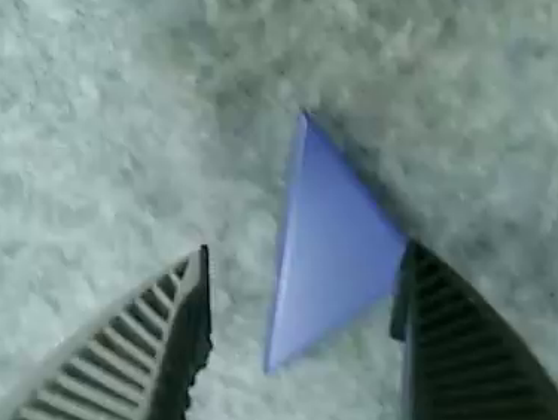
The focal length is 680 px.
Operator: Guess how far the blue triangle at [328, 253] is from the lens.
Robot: 15 cm
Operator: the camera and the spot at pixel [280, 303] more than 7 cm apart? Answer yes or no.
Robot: yes
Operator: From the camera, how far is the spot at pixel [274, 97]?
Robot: 15 cm
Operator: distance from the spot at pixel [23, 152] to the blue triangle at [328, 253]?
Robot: 7 cm
